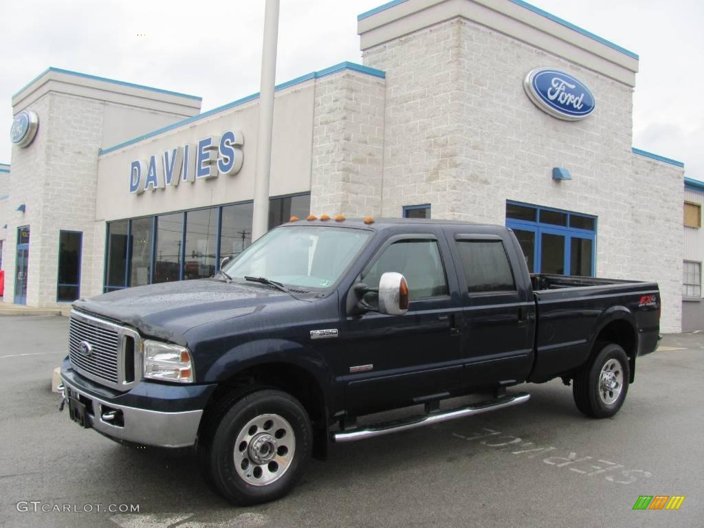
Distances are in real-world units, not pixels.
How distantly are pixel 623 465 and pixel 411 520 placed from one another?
7.67ft

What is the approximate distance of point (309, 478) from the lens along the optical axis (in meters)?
4.99

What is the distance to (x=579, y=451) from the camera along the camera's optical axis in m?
5.91

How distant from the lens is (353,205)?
1279cm

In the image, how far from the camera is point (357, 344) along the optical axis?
15.8 feet

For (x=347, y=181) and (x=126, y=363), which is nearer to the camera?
(x=126, y=363)

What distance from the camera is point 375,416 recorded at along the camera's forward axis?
250 inches

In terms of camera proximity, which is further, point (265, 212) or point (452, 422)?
point (265, 212)

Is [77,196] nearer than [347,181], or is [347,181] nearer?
[347,181]

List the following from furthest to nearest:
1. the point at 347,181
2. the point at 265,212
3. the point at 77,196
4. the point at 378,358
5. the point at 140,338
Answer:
the point at 77,196 → the point at 347,181 → the point at 265,212 → the point at 378,358 → the point at 140,338

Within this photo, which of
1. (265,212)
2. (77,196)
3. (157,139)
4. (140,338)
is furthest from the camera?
(77,196)

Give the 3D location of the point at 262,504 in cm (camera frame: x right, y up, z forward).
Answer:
(-61, -163, 440)

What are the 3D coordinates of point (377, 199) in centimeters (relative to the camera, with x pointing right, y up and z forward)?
(52, 132, 1327)

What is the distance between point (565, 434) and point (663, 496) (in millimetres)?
1699

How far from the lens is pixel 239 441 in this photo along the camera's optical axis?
4246mm

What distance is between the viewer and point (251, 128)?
1491 cm

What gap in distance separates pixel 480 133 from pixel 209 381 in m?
9.60

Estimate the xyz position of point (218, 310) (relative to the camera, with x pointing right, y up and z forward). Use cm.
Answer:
(-90, -31, 437)

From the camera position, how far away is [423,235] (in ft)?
18.2

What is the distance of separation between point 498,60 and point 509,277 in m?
8.12

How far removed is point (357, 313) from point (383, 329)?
0.29 metres

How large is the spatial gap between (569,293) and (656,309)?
184cm

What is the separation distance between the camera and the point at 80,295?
75.8 ft
